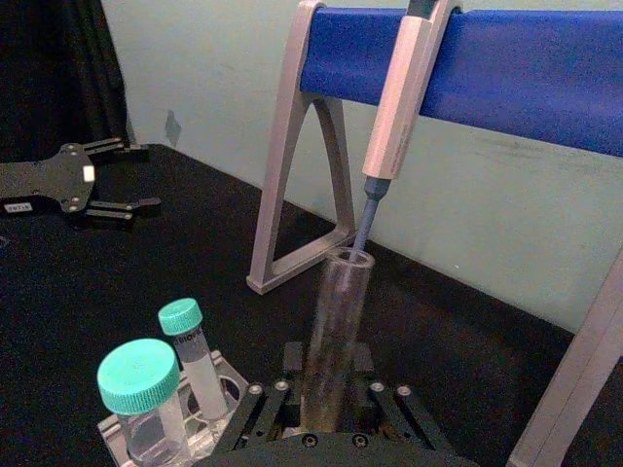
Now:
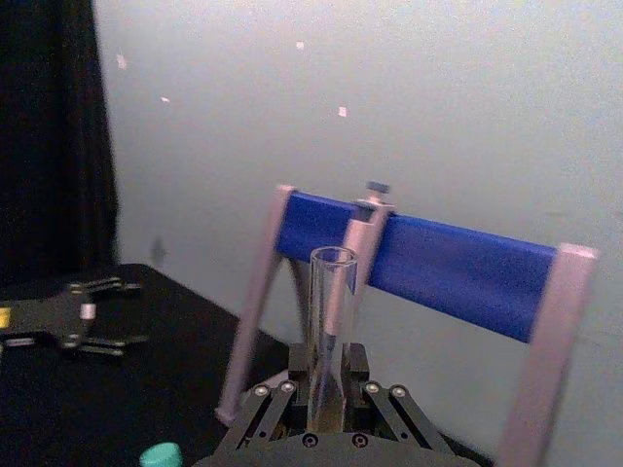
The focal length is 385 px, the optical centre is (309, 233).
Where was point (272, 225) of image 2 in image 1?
[293, 55]
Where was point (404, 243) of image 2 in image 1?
[473, 49]
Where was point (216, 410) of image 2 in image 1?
[247, 277]
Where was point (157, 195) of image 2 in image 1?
[161, 60]
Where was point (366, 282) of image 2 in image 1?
[417, 112]
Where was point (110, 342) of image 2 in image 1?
[119, 206]
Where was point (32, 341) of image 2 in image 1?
[30, 206]
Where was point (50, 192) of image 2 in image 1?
[45, 66]
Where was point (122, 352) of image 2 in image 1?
[132, 216]
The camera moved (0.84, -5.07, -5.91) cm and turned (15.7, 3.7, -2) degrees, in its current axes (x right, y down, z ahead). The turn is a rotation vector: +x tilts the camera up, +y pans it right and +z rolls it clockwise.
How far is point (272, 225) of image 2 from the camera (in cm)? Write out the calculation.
In image 1: (293, 55)
Lens distortion: small
Without the rotation = (293, 55) rotated by (-15.7, -3.7, 2) degrees = (274, 170)
Disparity in y = 170 - 225 = -55 px
Pixels from centre = 170 - 233 = -63 px
Depth = (focal length × move down - pixels from centre × move ahead) / disparity = (385 × (-5.07) - (-63) × (-5.91)) / (-55) = (-1951.95 - 372.33) / (-55) = -2324.28 / (-55) = 42.3 cm
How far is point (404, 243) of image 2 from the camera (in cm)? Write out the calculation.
In image 1: (473, 49)
Lens distortion: small
Without the rotation = (473, 49) rotated by (-15.7, -3.7, 2) degrees = (436, 174)
Disparity in y = 174 - 243 = -69 px
Pixels from centre = 174 - 233 = -59 px
Depth = (focal length × move down - pixels from centre × move ahead) / disparity = (385 × (-5.07) - (-59) × (-5.91)) / (-69) = (-1951.95 - 348.69) / (-69) = -2300.64 / (-69) = 33.3 cm
